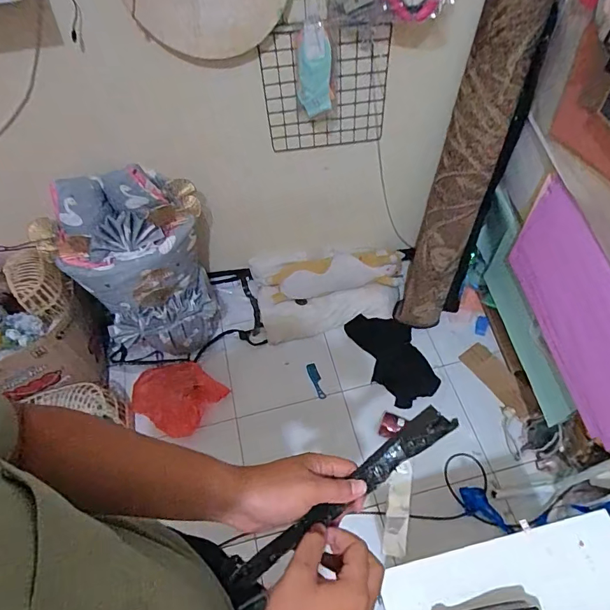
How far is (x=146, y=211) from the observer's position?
4.048ft

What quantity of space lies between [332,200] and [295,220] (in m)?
0.16

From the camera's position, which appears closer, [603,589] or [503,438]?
[603,589]

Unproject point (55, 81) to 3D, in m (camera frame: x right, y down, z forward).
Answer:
(-0.632, -0.567, 1.096)

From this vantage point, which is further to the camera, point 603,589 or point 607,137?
point 607,137

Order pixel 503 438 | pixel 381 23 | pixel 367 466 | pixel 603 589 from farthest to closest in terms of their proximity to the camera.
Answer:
pixel 503 438 → pixel 381 23 → pixel 603 589 → pixel 367 466

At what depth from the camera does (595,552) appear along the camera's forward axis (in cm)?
68.3

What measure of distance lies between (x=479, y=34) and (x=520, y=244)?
560 mm

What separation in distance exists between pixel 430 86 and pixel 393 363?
0.91m

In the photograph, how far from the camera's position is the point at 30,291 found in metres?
1.37

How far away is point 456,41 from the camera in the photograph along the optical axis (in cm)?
112.8

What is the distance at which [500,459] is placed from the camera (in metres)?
1.42

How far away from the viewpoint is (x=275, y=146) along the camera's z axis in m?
1.34

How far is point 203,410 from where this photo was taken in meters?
1.45

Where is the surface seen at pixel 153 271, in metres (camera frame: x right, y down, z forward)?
(-0.440, -0.097, 1.258)

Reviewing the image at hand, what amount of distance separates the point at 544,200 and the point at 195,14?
0.97 m

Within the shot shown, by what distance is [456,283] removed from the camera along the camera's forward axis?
1686mm

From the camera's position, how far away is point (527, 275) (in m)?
1.25

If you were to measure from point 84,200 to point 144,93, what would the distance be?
330 millimetres

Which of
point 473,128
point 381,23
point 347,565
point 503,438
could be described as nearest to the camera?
point 347,565

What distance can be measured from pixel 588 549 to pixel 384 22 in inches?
45.56

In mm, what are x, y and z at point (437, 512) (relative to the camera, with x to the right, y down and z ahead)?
(414, 649, 1349)

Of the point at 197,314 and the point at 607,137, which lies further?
the point at 197,314
